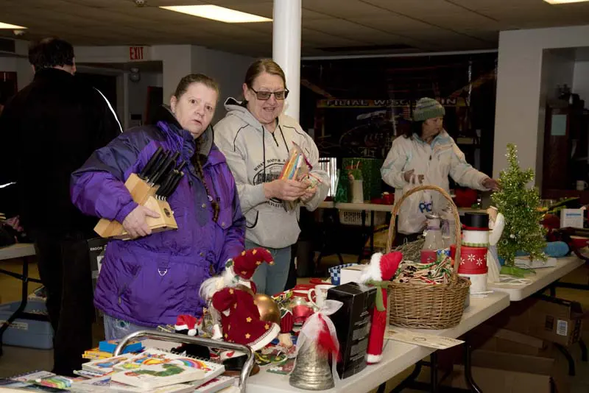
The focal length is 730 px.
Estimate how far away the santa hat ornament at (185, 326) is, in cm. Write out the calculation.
Edges: (174, 325), (198, 325)
Actual span ≈ 6.4 cm
Span in pixels = 198 - 174 = 24 px
Distance from the camera = focal length · actual span / span in pixels = 730 · 6.4 / 24 = 194.7 cm
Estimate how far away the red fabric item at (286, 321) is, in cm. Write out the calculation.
Edges: (286, 310), (286, 333)
Actual span ≈ 6.7 cm
Span in pixels = 333 - 310 = 23 px
Distance from the camera = focal length · actual span / span in pixels = 730 · 6.7 / 23 = 212.7 cm
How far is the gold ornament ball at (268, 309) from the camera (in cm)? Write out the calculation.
Edges: (255, 294), (279, 324)
Actual span ≈ 10.2 cm
Span in pixels = √((279 - 255)² + (324 - 294)²) = 38 px
Distance from the camera = focal length · actual span / span in pixels = 730 · 10.2 / 38 = 195.9 cm
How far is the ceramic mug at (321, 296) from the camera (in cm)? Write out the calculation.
Edges: (327, 283), (314, 307)
Actual span ≈ 8.2 cm
Span in pixels = √((327 - 314)² + (307 - 283)²) = 27 px
Distance from the camera = focal length · actual span / span in pixels = 730 · 8.2 / 27 = 221.7 cm
